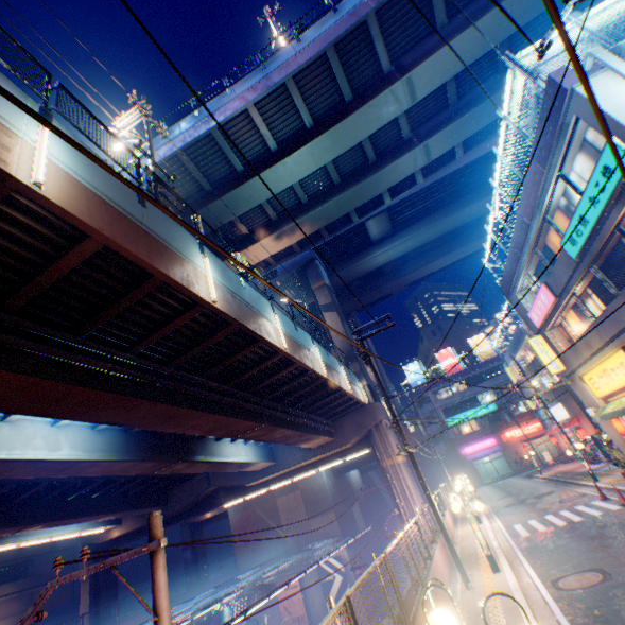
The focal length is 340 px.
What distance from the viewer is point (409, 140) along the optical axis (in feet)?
84.5

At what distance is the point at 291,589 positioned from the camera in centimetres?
3204

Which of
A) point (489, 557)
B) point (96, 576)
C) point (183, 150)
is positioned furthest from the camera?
point (96, 576)

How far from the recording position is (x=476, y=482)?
49.4m

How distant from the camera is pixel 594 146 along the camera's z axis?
39.1 feet

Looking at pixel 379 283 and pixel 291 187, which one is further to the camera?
pixel 379 283

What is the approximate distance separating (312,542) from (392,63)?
39384mm

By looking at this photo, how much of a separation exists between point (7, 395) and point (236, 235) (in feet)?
73.2

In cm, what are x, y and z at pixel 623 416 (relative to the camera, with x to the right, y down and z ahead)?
(1612, 543, 1807)

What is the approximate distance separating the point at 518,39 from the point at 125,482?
136 feet

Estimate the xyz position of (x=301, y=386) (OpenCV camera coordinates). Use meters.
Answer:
(-0.65, 4.25, 19.25)

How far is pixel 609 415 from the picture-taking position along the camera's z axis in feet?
54.9

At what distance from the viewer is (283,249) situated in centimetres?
3228

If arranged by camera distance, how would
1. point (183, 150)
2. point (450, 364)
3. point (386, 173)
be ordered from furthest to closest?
point (450, 364)
point (386, 173)
point (183, 150)

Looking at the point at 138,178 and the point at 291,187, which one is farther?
the point at 291,187

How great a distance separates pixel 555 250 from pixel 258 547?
124 feet

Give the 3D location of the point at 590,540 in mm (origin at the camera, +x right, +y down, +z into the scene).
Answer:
(9337, 7697, 11580)

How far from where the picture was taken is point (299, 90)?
824 inches

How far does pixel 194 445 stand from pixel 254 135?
19.8 meters

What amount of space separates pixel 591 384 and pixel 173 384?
70.3 ft

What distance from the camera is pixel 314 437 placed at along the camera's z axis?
80.1ft

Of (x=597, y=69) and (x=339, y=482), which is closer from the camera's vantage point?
(x=597, y=69)

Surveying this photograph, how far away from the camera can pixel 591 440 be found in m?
27.2
